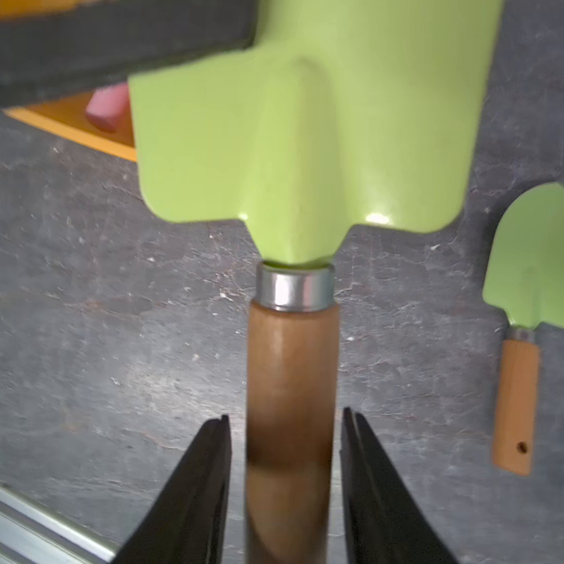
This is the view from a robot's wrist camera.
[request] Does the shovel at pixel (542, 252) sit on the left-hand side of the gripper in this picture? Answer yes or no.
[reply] No
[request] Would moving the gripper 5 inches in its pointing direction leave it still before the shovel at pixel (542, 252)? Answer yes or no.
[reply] Yes
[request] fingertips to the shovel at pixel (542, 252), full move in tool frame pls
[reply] Right 7.7 inches / down 1.0 inches / forward 6.6 inches
